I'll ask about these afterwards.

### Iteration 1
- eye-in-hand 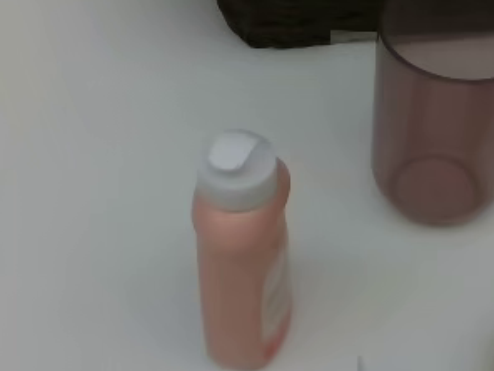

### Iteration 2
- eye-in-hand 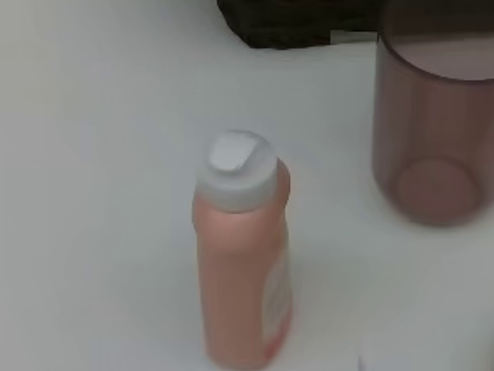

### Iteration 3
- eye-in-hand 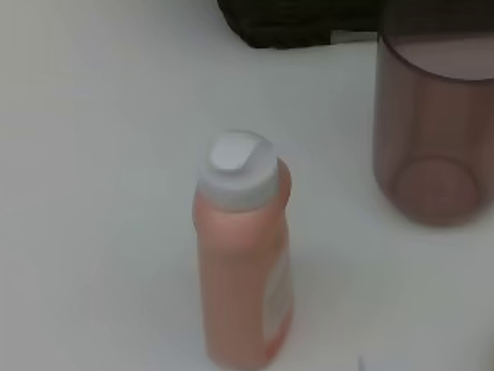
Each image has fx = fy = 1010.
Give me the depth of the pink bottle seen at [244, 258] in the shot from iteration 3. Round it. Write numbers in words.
Fourteen inches
